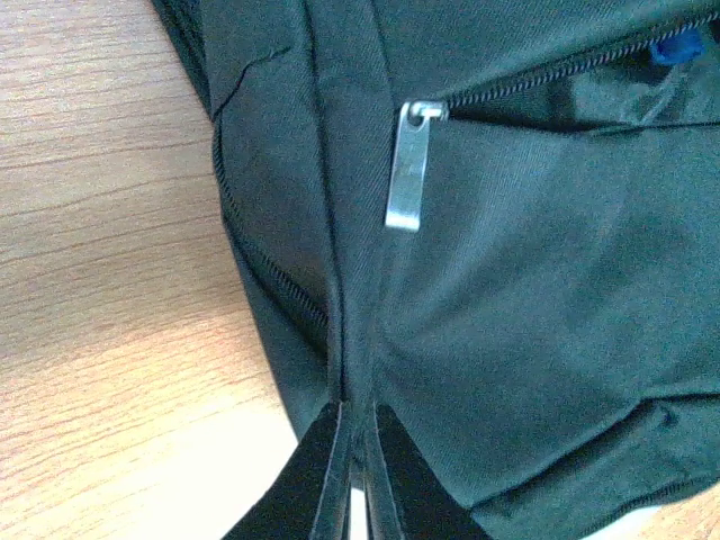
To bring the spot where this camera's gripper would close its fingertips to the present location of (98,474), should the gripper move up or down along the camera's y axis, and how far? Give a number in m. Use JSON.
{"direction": "down", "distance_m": 0.045}

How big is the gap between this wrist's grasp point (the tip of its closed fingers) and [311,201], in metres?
0.06

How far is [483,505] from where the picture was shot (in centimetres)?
20.4

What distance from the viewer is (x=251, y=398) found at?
0.624 ft

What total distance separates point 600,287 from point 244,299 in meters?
0.17

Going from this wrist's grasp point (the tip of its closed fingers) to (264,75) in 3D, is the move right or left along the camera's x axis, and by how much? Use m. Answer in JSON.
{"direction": "left", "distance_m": 0.025}

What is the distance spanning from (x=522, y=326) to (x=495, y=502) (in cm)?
8.4

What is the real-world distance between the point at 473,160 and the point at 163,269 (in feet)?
0.45

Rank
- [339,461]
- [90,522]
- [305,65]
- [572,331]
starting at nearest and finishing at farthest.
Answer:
[339,461]
[305,65]
[90,522]
[572,331]

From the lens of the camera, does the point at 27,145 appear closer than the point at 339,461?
No

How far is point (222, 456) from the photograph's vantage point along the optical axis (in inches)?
7.25

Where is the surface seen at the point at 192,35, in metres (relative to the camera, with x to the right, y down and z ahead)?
(-0.072, -0.105, 0.193)

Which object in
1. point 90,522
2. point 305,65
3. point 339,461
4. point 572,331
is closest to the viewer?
point 339,461

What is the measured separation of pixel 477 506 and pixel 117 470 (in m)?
0.16

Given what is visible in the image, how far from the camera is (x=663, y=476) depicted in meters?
0.24

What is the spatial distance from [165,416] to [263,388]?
41 mm

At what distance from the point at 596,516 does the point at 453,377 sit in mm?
122

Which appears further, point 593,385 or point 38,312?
point 593,385

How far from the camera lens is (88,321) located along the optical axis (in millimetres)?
176

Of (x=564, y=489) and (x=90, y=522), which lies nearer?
(x=90, y=522)

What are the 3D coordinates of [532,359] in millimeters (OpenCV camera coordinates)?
(82, 40, 204)

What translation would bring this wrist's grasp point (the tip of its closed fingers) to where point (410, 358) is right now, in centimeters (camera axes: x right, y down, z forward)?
(2.2, 0.1, 8.7)

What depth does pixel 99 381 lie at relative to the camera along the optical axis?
175 mm

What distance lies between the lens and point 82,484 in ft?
0.56

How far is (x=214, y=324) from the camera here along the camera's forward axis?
0.19 m

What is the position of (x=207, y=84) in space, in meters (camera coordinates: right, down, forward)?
(-0.067, -0.084, 0.196)

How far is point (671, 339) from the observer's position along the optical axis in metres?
0.23
